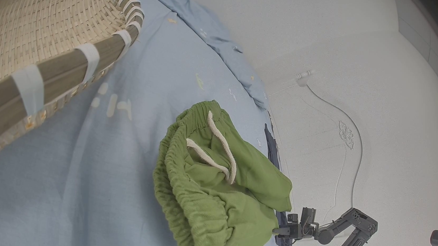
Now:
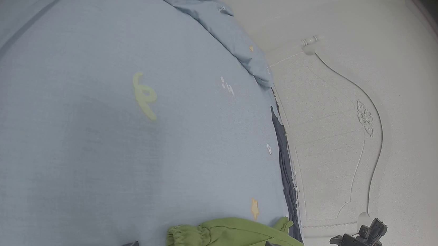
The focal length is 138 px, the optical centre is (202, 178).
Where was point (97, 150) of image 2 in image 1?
[188, 87]
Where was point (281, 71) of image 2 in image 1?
[277, 99]
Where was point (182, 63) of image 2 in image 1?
[212, 76]
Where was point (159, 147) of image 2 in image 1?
[204, 99]
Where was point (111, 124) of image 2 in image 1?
[191, 84]
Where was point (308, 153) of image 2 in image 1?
[296, 164]
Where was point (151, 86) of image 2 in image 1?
[202, 80]
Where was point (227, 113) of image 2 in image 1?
[231, 106]
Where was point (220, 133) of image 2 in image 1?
[227, 111]
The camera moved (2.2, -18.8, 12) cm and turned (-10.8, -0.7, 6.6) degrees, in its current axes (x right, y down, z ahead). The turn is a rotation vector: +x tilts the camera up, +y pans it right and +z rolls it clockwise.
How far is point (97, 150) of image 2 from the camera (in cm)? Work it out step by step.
In image 1: (188, 87)
Lens distortion: too large to triangulate
Estimated depth ≈ 7.4 cm
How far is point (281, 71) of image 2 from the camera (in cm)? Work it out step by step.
In image 1: (277, 99)
Lens distortion: too large to triangulate
Estimated depth ≈ 77.7 cm
